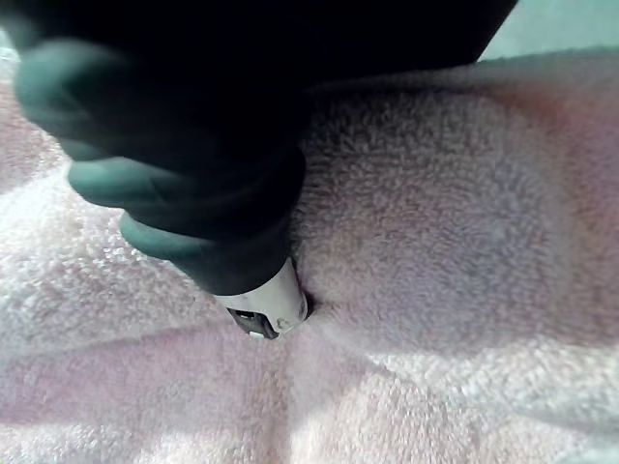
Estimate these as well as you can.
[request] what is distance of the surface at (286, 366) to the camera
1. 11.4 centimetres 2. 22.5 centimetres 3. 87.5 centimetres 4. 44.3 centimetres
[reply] 1
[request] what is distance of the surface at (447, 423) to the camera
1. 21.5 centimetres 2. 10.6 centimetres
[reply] 2
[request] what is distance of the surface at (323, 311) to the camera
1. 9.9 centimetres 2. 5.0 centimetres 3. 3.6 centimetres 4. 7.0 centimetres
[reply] 1
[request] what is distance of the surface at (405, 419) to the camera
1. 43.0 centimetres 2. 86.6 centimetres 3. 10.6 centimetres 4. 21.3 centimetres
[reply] 3
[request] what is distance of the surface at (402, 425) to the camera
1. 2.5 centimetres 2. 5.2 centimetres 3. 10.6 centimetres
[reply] 3
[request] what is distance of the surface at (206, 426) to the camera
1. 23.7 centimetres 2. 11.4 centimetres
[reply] 2
